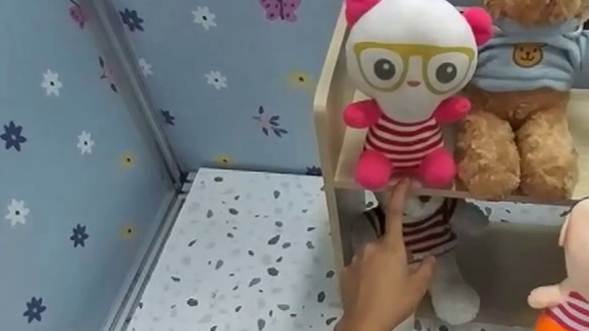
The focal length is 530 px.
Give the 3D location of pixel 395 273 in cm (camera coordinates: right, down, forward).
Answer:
(10.4, 11.1, 53.1)

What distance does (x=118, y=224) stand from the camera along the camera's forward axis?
969 mm

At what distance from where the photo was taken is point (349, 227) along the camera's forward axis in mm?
747

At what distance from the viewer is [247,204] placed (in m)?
1.002

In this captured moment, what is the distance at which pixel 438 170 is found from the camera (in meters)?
0.556

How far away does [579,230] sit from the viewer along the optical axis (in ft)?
1.385

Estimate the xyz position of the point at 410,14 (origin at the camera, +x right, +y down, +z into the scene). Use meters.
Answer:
(0.105, -0.135, 0.488)

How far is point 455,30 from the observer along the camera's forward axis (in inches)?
19.19

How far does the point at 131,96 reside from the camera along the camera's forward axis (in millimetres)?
974

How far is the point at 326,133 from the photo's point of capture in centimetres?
56.0

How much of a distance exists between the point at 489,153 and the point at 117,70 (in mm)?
648

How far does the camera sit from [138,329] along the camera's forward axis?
844mm

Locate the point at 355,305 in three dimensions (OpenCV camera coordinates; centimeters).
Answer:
(6.1, 14.2, 52.0)
